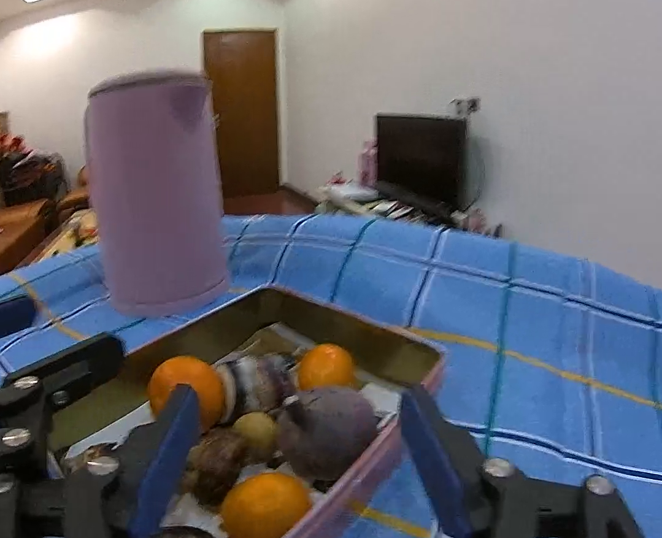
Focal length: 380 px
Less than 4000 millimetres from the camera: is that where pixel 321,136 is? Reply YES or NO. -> YES
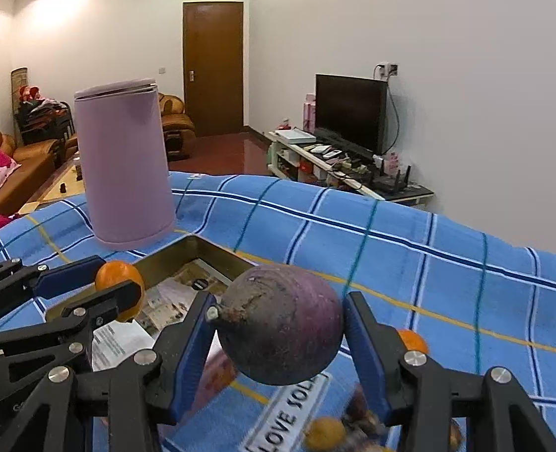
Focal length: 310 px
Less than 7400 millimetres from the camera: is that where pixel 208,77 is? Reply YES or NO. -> YES
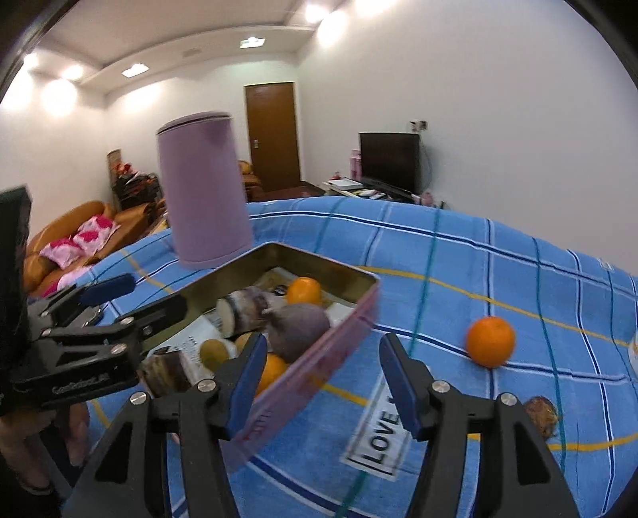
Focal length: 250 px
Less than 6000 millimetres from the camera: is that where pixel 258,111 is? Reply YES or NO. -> YES
